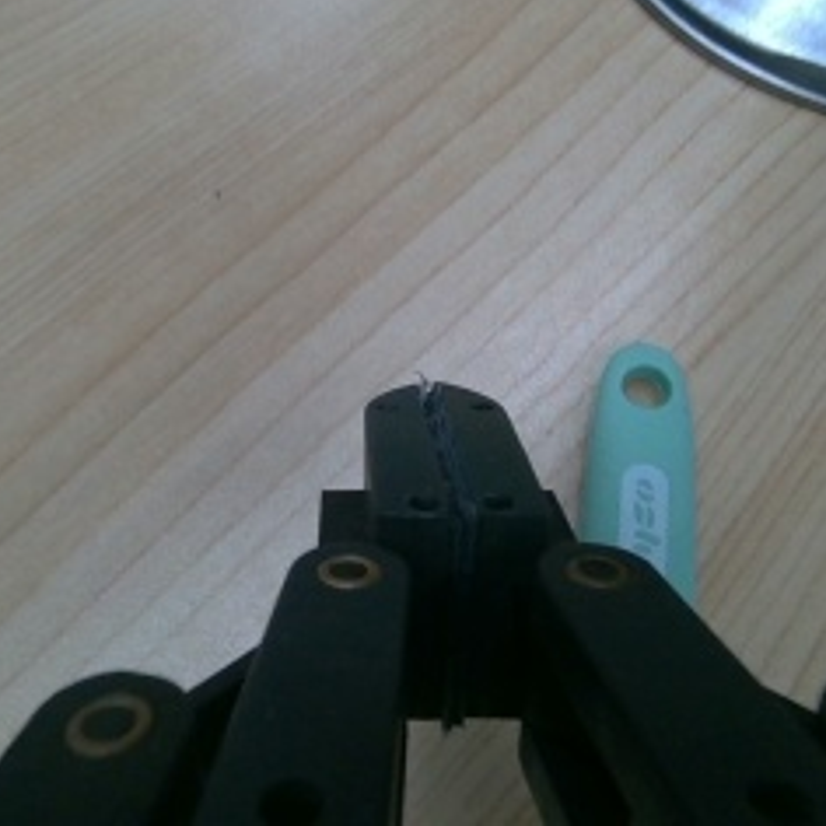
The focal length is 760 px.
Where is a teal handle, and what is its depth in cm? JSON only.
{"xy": [635, 519], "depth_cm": 11.6}
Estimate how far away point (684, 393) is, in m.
0.125
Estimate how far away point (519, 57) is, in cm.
15.8
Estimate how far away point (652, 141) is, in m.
0.148
